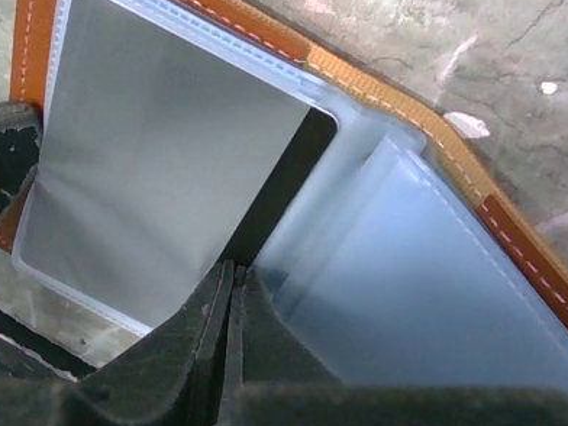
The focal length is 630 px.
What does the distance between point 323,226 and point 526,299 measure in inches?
1.65

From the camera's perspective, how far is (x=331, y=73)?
115mm

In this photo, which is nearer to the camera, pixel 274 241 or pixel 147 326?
pixel 274 241

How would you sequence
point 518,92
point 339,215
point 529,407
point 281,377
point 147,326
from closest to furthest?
point 529,407 < point 281,377 < point 518,92 < point 339,215 < point 147,326

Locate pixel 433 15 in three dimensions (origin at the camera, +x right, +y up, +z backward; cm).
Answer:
(2.5, 3.3, -10.5)

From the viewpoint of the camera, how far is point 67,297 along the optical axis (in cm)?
18.5

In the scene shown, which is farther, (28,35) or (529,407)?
(28,35)

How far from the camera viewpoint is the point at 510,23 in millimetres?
102

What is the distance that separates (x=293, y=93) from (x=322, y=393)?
0.302ft

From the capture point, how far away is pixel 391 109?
0.378ft

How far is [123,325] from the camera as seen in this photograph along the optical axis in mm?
181

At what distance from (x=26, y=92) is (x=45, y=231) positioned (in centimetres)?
4.1

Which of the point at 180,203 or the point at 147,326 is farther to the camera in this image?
the point at 147,326

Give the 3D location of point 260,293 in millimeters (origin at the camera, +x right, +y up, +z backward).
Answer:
(-5, -16, -123)

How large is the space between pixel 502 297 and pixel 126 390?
0.257 ft

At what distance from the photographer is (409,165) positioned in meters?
0.118

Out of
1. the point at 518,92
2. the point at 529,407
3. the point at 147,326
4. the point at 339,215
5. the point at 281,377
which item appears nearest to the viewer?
the point at 529,407

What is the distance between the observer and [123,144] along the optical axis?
140 millimetres

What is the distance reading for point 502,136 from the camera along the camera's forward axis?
0.114 metres

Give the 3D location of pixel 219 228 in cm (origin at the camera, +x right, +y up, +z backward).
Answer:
(-1.5, -0.3, -14.5)

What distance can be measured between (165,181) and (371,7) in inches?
2.41

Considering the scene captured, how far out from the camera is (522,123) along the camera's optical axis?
11.1cm

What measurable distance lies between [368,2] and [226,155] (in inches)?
1.73
